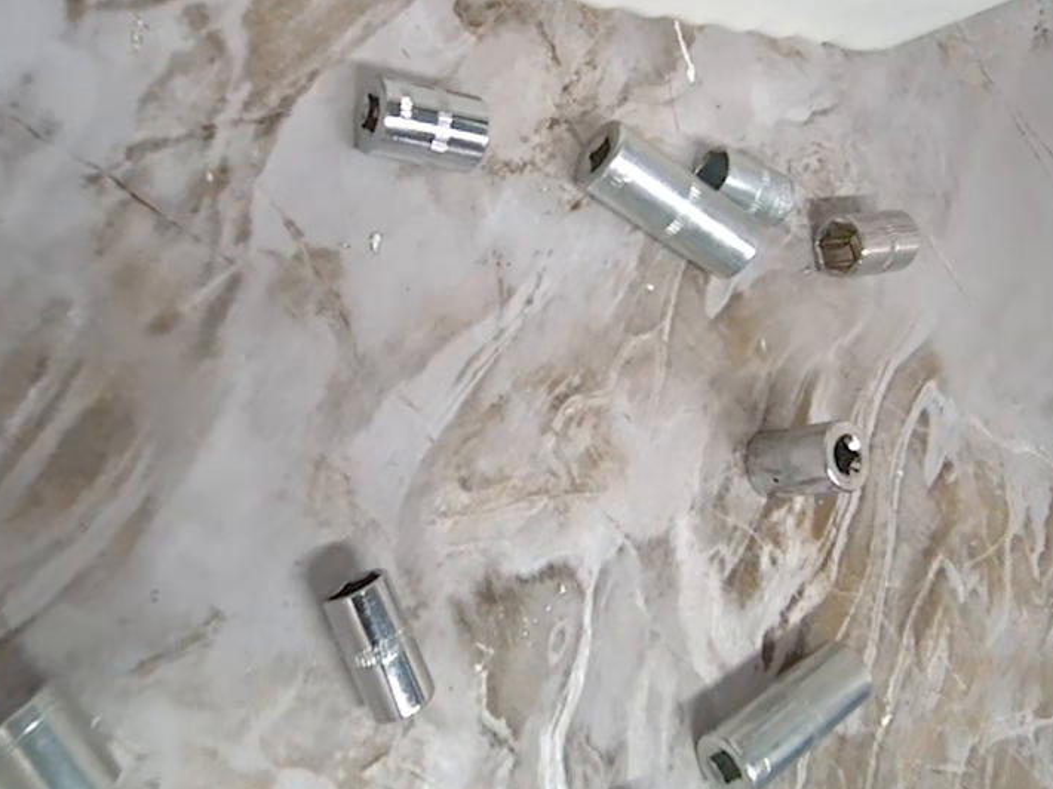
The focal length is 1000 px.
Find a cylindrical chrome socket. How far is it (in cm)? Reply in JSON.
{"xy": [813, 696], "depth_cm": 24.3}
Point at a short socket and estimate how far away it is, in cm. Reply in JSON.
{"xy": [803, 461], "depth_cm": 24.5}
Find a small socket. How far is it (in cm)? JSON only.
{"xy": [872, 239], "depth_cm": 27.4}
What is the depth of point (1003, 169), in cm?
33.9
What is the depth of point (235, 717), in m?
0.185
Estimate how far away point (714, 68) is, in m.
0.272
